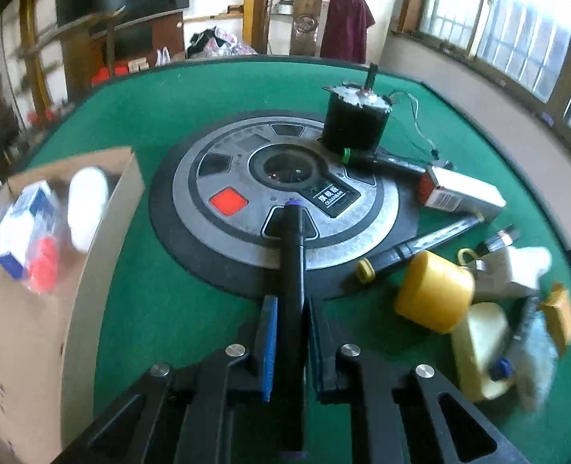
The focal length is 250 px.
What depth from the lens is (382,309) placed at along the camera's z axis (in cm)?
13.3

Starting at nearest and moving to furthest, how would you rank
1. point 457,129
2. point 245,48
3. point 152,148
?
1. point 152,148
2. point 457,129
3. point 245,48

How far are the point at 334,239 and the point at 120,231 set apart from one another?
0.474 ft

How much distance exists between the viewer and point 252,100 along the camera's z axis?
28.7 centimetres

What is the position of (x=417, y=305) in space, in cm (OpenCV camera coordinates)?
(6.7, 3.7, 10.8)

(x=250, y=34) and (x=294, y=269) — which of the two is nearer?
(x=294, y=269)

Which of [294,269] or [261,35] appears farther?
[261,35]

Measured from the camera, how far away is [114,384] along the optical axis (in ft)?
0.297

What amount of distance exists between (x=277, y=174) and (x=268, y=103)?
149 millimetres

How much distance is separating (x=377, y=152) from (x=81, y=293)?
9.72 inches

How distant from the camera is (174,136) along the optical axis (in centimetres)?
22.7

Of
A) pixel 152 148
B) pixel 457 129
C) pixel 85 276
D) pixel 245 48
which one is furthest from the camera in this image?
pixel 245 48

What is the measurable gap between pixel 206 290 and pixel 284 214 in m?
0.068

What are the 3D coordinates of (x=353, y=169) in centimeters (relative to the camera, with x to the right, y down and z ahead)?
(6.0, -5.6, 20.7)

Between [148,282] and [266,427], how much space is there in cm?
10.6

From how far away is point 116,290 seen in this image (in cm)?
12.4

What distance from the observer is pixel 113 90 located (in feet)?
1.152

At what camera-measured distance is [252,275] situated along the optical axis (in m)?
0.140

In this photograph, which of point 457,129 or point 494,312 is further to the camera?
point 457,129

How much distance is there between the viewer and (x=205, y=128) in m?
0.236

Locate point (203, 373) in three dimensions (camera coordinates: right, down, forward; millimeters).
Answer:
(-26, 43, 64)

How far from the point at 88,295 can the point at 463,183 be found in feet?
0.932

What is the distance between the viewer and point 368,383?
0.193 feet
